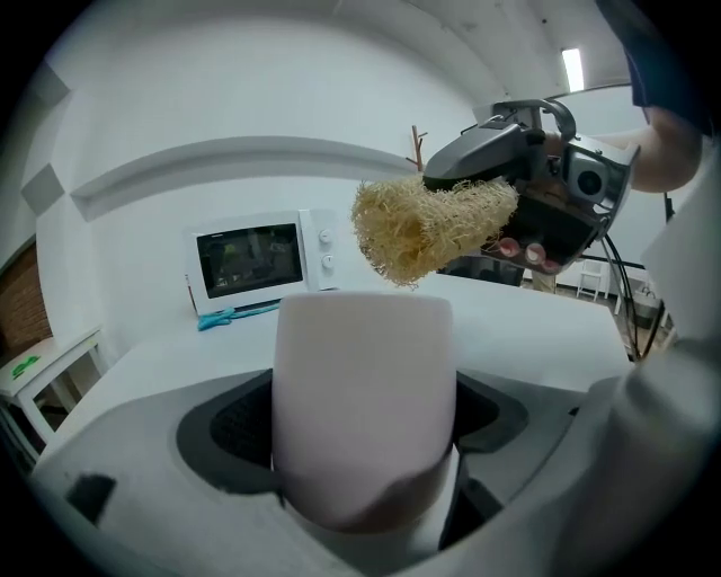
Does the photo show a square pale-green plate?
Nope.
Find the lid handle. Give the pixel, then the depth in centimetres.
The camera can't see the lid handle from here.
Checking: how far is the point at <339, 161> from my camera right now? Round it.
90 cm.
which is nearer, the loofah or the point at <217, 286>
The loofah.
